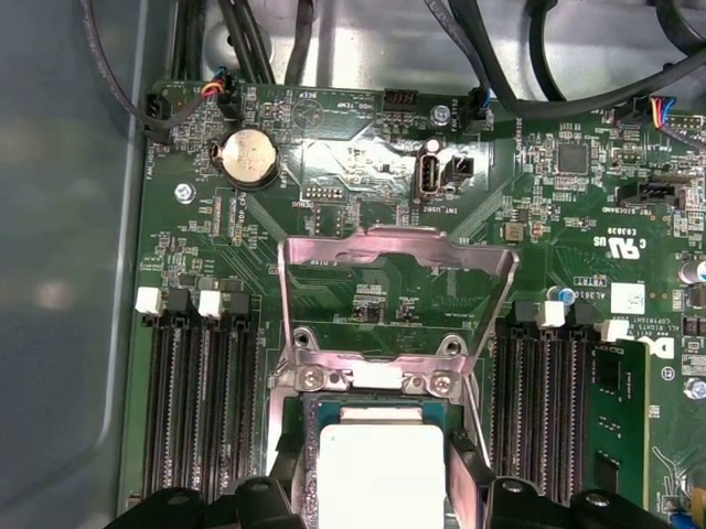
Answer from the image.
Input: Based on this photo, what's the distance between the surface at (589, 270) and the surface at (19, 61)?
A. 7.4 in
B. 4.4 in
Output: A
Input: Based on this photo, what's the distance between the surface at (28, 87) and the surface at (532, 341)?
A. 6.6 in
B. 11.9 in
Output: A
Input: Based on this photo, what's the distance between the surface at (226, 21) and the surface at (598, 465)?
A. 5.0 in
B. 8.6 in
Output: B
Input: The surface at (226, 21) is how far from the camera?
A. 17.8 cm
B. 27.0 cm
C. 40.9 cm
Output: A
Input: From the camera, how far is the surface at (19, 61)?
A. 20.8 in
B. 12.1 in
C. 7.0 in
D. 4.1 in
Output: D
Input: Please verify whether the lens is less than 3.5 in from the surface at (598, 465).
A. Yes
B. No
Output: B
